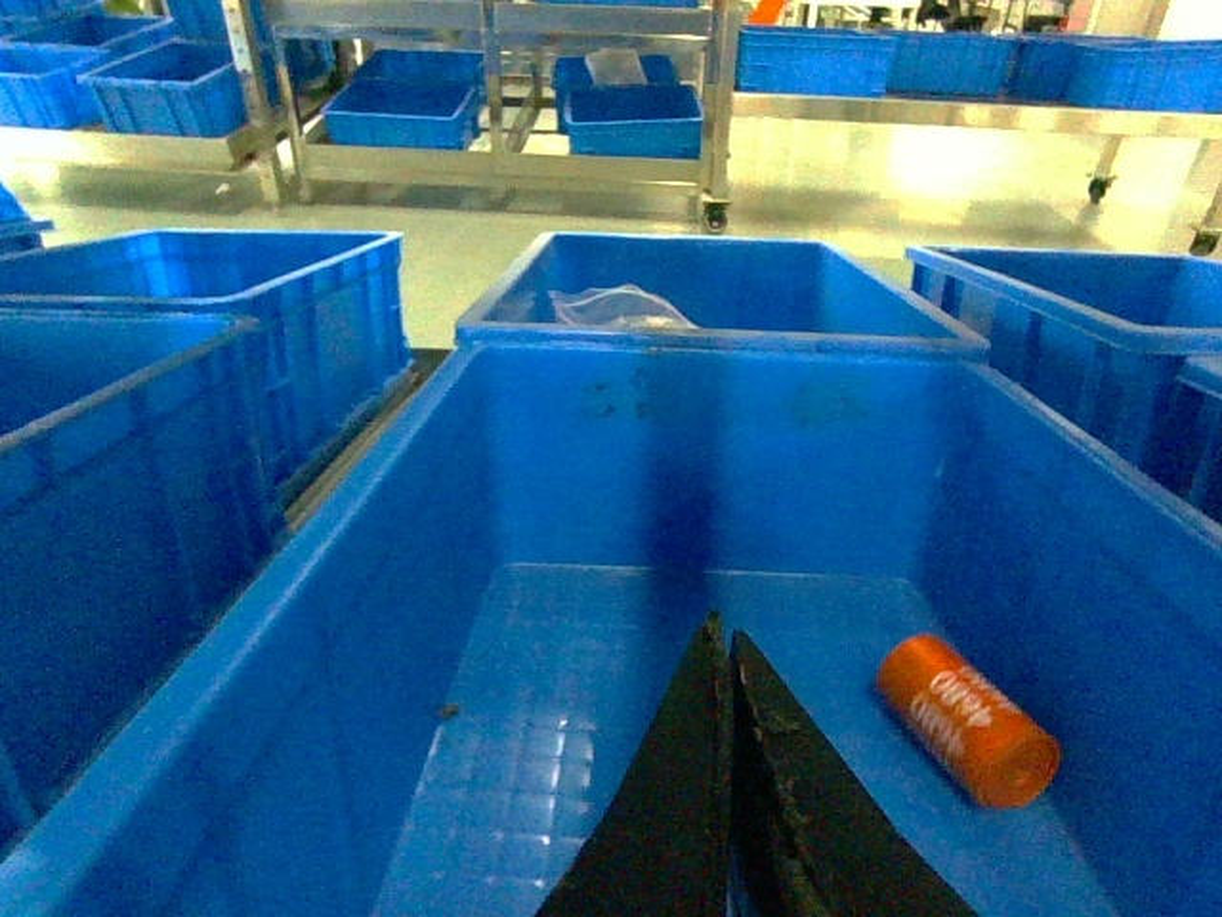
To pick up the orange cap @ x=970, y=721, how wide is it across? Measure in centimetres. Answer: A grasp on the orange cap @ x=970, y=721 requires a jaw opening of about 4.3 cm.
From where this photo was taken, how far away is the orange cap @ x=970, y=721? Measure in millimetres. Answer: The range from the camera to the orange cap @ x=970, y=721 is 349 mm.
